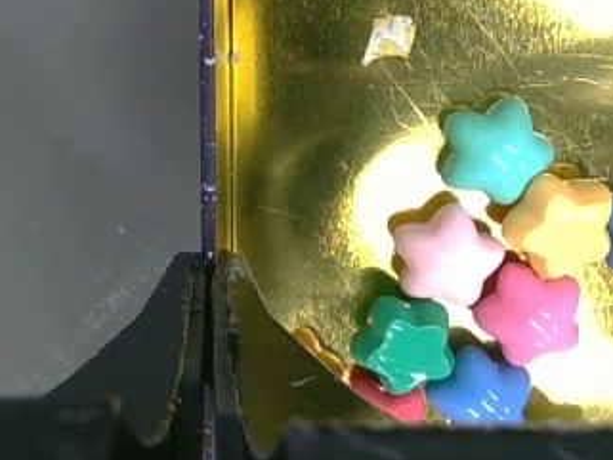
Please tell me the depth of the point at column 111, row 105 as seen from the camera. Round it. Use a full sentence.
Seen from the camera, the point at column 111, row 105 lies at a depth of 7 inches.
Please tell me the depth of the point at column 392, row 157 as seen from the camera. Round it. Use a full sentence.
Seen from the camera, the point at column 392, row 157 lies at a depth of 7 inches.
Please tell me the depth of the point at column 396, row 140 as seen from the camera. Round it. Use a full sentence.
Seen from the camera, the point at column 396, row 140 lies at a depth of 7 inches.
